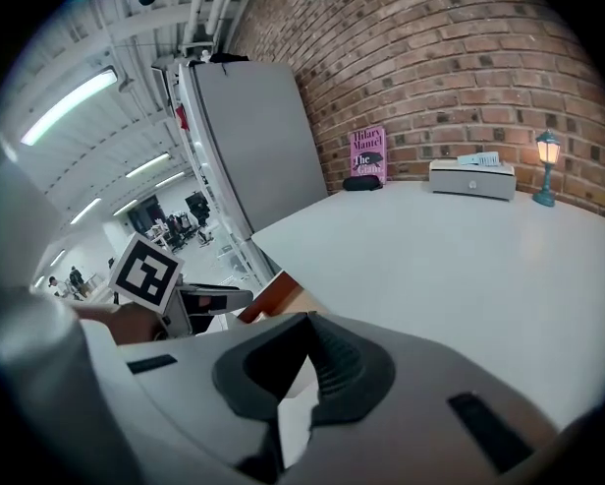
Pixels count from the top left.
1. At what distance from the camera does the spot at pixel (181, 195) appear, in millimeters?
3642 mm
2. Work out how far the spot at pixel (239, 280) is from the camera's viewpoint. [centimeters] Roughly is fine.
160 cm
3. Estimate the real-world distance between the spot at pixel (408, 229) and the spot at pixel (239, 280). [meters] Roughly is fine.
1.70 m
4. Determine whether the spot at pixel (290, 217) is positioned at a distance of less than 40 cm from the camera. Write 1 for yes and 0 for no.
0
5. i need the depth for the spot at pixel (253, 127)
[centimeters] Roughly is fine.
53 cm
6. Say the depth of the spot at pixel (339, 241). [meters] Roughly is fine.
0.29 m
